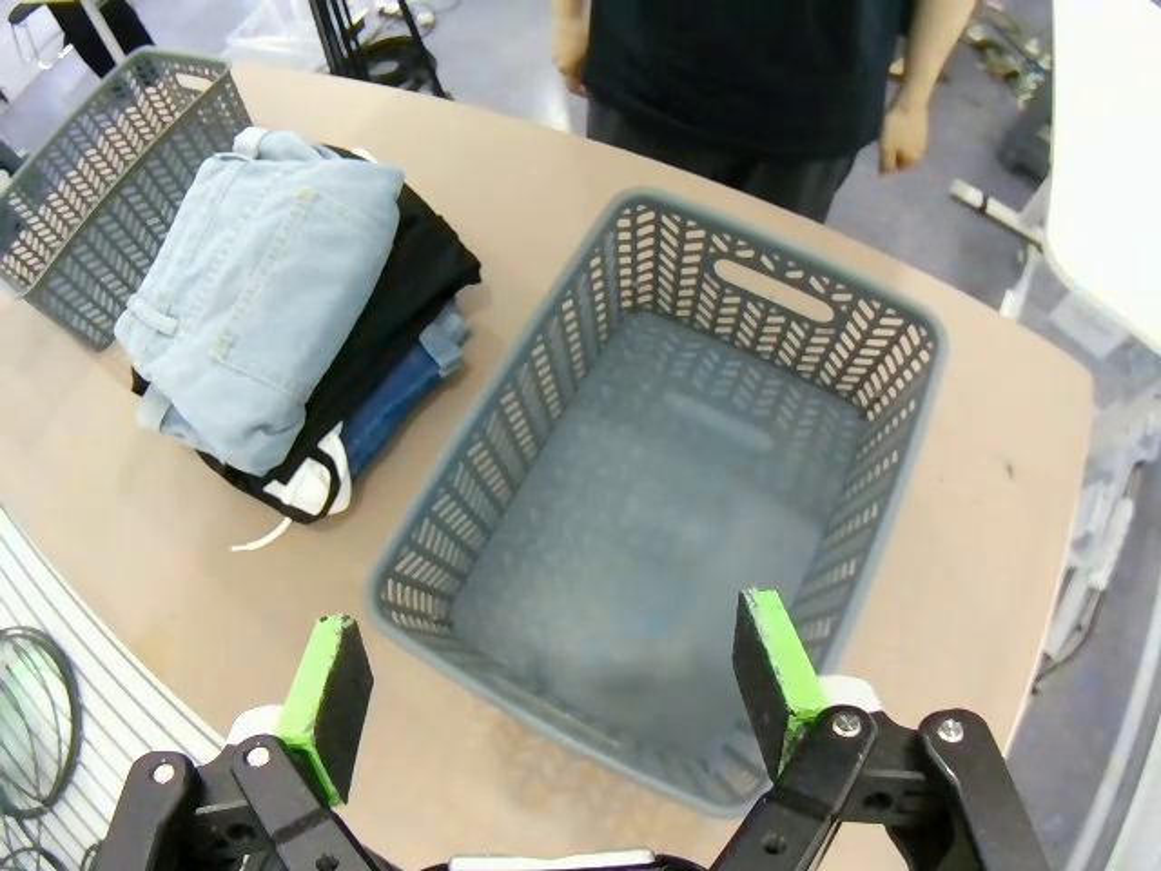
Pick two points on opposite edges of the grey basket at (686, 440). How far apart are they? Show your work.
Actual span ≈ 22.0 cm
Edges: (492, 386), (862, 594)
Apparent span = sqrt((862 - 492)^2 + (594 - 386)^2) = 424 px
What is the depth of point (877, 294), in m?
0.36
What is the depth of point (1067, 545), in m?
0.42
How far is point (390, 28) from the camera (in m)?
2.01
